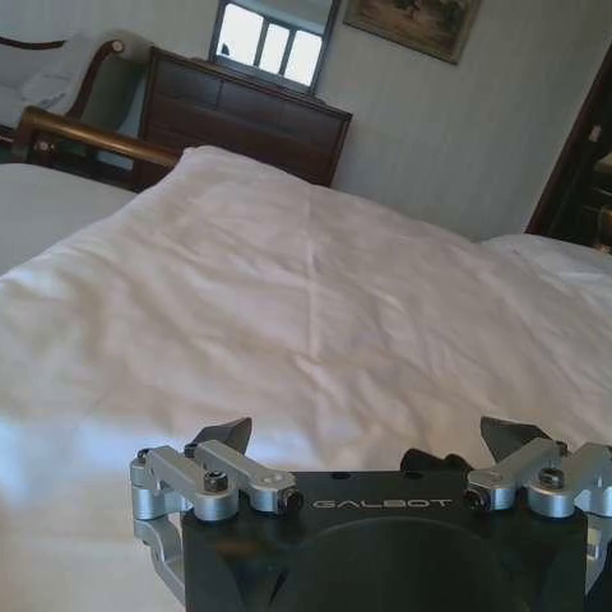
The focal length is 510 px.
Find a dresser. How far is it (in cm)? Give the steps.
Position in the image: (200, 102)
Endpoints: (145, 93), (342, 146)
Apparent span = √((342 - 145)² + (146 - 93)²) = 204 px
Real span ≈ 113.6 cm
Distance from the camera = focal length × real span / apparent span = 510 × 113.6 / 204 = 284.0 cm
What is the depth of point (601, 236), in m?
2.538
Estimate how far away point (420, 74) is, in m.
3.317
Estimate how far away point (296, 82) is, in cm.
324.1
